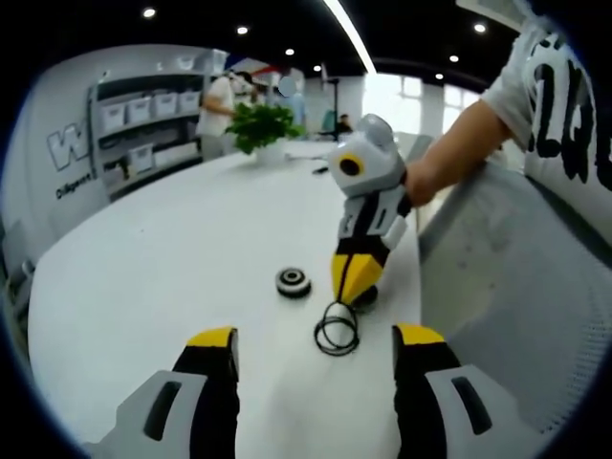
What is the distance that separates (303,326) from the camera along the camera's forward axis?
202 millimetres

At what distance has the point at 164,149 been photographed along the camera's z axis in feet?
6.00

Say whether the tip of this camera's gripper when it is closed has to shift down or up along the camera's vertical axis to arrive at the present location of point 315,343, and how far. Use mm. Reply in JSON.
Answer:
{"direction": "down", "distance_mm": 51}

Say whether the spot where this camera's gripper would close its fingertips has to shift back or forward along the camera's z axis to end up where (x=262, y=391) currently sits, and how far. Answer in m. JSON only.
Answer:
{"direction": "forward", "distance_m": 0.020}

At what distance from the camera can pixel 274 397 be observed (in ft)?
0.43

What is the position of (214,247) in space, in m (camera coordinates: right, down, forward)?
(-0.172, 0.021, 0.327)

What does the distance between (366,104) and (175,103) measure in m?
4.21

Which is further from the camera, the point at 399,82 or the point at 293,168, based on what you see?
the point at 399,82

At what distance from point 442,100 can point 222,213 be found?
18.085 ft

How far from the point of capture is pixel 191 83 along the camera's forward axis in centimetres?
175.4

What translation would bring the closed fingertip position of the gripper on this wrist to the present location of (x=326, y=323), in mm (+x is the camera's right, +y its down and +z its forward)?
(11, 37, 89)

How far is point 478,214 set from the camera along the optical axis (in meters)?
0.24

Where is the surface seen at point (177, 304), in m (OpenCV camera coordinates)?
(-0.178, 0.092, 0.213)

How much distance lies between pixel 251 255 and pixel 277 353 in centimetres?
17.1

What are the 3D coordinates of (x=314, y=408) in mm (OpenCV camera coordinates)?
(1, 145, 124)

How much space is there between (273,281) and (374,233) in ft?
0.48

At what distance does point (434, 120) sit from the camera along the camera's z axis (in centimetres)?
369.9

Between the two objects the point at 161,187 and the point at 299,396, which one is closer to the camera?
the point at 299,396

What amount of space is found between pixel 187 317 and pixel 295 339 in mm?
135

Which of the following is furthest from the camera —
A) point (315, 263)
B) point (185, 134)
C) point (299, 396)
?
point (185, 134)

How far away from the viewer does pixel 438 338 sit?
0.08m

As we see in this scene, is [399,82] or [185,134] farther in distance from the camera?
[399,82]

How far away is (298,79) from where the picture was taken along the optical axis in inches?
148.43

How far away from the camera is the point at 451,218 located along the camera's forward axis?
300mm

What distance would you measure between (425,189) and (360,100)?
16.848ft

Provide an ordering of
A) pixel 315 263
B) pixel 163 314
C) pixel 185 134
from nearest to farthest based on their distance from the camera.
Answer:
pixel 163 314 → pixel 315 263 → pixel 185 134

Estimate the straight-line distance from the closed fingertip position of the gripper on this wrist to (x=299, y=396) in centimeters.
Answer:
8.4
